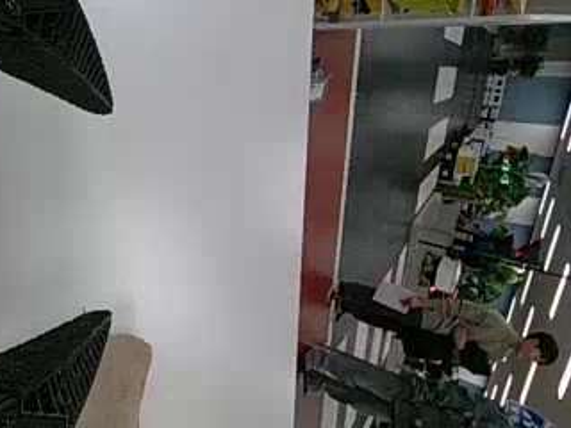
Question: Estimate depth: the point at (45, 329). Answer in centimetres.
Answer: Around 30.2 cm

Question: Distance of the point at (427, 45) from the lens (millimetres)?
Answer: Around 4714 mm

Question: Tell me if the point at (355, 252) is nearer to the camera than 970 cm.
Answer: Yes

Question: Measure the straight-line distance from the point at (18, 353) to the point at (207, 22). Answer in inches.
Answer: Around 13.8 in

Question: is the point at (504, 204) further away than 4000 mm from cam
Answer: Yes

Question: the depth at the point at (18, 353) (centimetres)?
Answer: Around 13.5 cm

